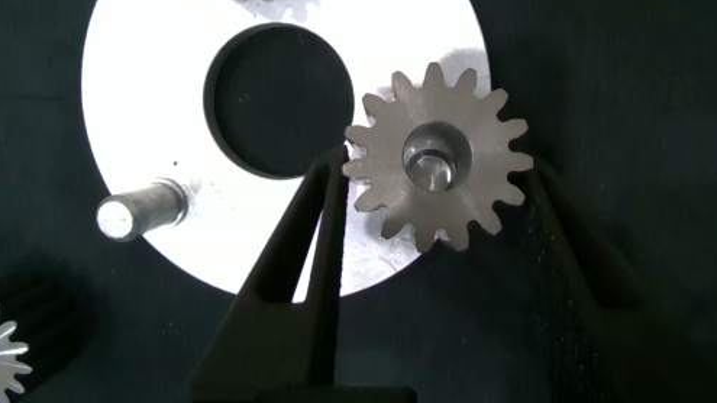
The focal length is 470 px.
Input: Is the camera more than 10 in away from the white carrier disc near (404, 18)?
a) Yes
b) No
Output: b)
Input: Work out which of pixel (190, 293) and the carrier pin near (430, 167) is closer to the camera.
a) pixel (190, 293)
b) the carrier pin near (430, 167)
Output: b)
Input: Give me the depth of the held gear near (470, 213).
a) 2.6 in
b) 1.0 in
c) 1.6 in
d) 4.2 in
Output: d)
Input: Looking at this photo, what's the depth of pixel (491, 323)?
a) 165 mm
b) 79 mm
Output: a)
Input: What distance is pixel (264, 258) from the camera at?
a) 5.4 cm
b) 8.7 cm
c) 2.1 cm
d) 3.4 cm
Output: b)
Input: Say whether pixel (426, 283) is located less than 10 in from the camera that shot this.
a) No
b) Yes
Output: b)
